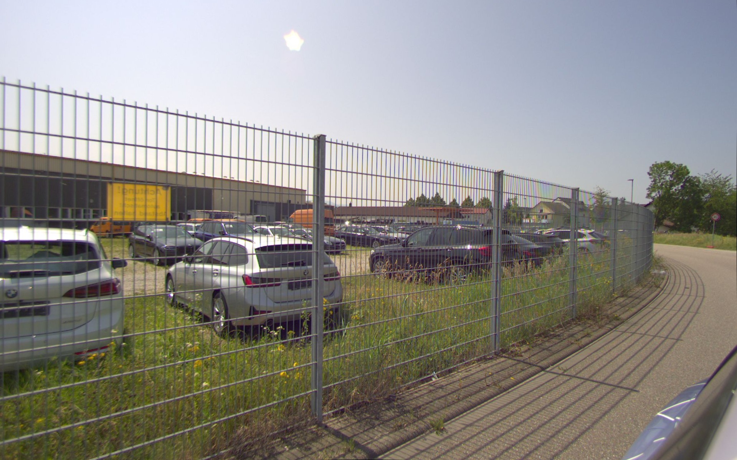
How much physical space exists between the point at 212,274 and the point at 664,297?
30.5 feet

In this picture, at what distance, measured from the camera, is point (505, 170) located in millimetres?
4399

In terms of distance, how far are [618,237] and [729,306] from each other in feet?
7.37

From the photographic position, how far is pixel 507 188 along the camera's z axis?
4.38 metres

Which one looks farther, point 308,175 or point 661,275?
point 661,275

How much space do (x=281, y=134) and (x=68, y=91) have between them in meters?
1.15

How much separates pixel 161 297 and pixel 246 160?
682 centimetres

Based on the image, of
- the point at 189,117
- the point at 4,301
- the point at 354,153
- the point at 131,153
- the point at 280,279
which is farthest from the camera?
the point at 280,279

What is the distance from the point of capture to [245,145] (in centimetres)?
244

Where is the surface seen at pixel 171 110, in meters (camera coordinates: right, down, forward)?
(-1.09, -0.63, 2.16)

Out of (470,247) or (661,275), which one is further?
(661,275)

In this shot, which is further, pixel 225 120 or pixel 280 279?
pixel 280 279

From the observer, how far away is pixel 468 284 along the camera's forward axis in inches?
272

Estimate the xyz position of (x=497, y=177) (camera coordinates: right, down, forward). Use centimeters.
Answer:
(154, -53, 437)

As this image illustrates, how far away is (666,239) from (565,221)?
45996 millimetres

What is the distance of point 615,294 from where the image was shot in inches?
302

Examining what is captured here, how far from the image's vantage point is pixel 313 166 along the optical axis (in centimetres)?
284

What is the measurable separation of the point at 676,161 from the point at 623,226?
3649 inches

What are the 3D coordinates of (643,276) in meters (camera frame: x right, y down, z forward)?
(7.44, 1.29, 10.14)

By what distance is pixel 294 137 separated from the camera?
2634 mm

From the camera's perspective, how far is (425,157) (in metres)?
3.58

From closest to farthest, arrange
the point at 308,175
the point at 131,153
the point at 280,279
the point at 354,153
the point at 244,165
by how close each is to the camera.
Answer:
the point at 131,153 < the point at 244,165 < the point at 308,175 < the point at 354,153 < the point at 280,279

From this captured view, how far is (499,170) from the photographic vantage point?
4.39 m
